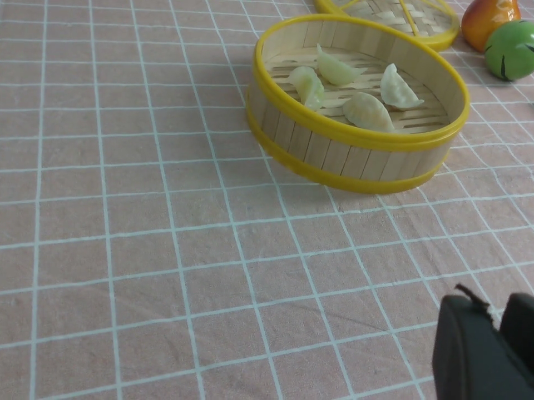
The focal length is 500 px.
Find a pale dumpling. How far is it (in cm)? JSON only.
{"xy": [366, 113], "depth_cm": 49.6}
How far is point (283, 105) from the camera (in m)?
0.45
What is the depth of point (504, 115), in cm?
65.3
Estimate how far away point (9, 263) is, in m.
0.35
